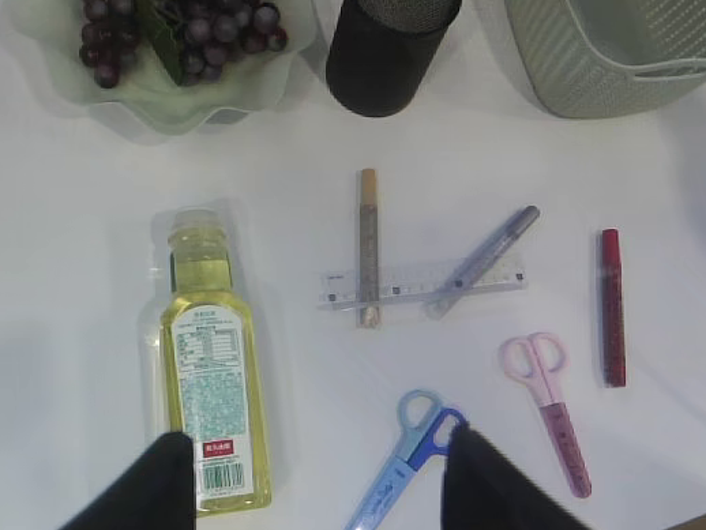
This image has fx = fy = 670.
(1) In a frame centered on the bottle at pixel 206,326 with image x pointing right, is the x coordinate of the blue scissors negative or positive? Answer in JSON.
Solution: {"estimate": "positive"}
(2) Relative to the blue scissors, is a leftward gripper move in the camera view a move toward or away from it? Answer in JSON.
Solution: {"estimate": "away from"}
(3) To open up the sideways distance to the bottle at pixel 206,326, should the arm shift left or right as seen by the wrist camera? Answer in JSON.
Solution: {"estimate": "right"}
